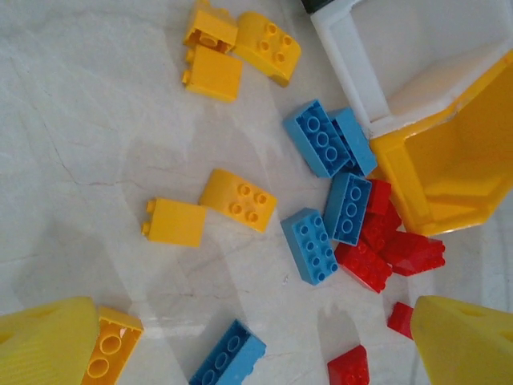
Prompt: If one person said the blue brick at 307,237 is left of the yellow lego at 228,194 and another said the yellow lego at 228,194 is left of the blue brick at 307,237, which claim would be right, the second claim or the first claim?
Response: the second claim

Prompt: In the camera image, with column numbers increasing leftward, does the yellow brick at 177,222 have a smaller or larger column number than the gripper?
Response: larger

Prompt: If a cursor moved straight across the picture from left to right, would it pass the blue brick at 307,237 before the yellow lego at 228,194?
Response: no

